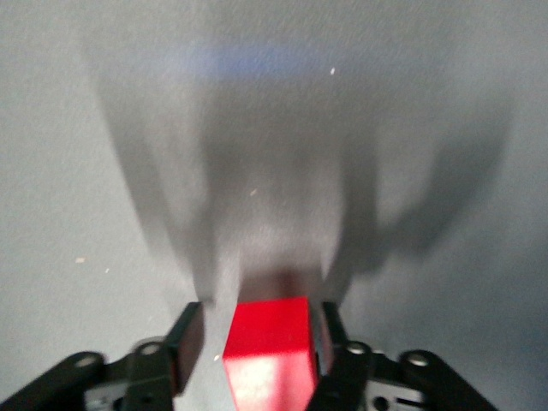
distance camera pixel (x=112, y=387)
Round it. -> 0.10 m
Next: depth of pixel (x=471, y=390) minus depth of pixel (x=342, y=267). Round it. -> -0.05 m
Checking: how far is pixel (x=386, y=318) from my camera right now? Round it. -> 0.16 m
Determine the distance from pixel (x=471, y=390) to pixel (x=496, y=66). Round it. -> 0.10 m
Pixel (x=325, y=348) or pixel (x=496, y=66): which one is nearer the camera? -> pixel (x=496, y=66)
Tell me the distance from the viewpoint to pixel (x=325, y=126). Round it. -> 0.12 m
